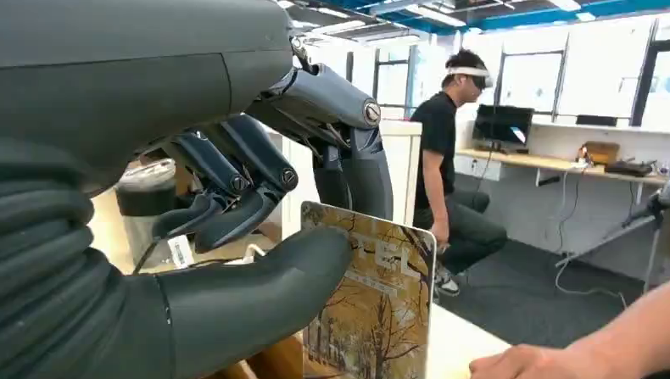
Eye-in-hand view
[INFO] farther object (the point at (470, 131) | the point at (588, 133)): point at (470, 131)
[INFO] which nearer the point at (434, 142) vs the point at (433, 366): point at (433, 366)
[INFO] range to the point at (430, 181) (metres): 1.67
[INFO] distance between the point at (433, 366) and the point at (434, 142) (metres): 1.42
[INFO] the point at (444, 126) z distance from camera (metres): 1.72
